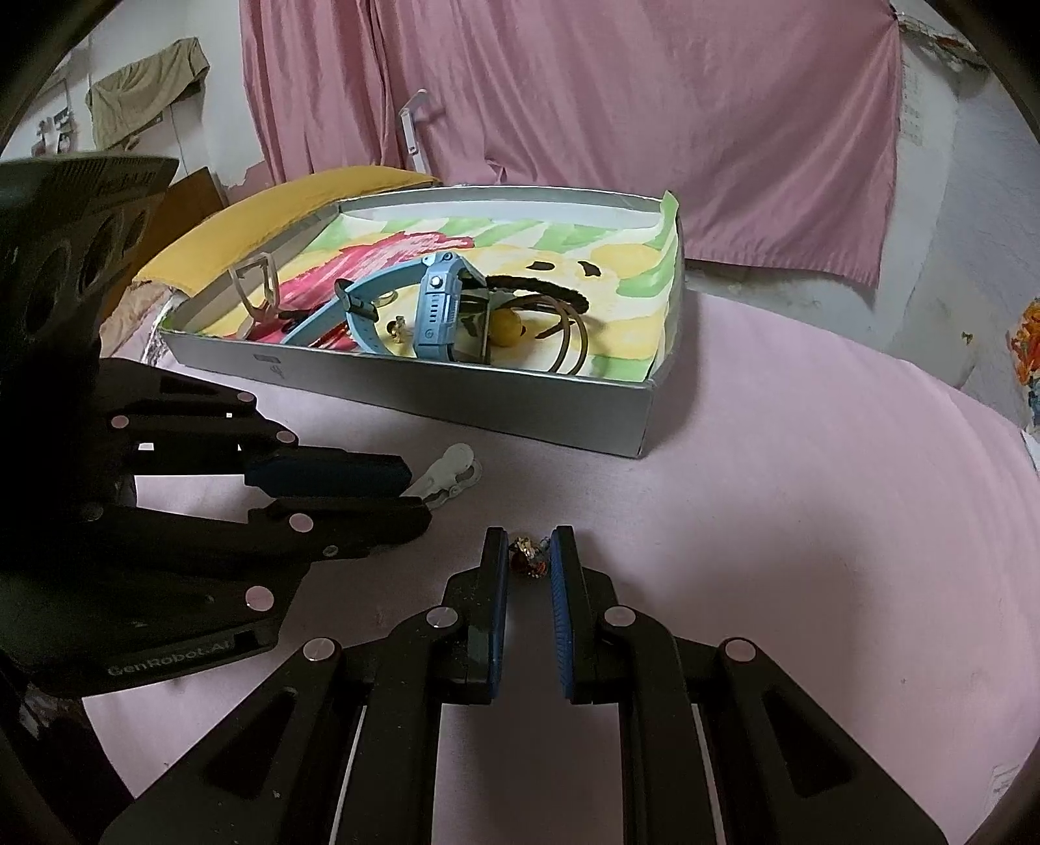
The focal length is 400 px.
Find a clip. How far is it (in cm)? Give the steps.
Position in the image: (449, 472)
Opposite edges: (430, 466), (458, 494)
Size in the image = √((458 - 430)² + (494 - 466)²) = 40 px
True size ≈ 1.5 cm
Depth = focal length · true size / size in the image = 400 · 1.5 / 40 = 15.0 cm
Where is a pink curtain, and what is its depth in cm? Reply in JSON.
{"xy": [585, 117], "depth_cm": 89.5}
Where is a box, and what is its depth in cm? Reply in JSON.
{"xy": [520, 410], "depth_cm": 14.4}
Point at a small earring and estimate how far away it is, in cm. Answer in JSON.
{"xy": [528, 558], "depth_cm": 11.8}
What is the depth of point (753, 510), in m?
0.13
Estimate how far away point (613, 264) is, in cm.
24.9
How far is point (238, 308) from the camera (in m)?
0.27
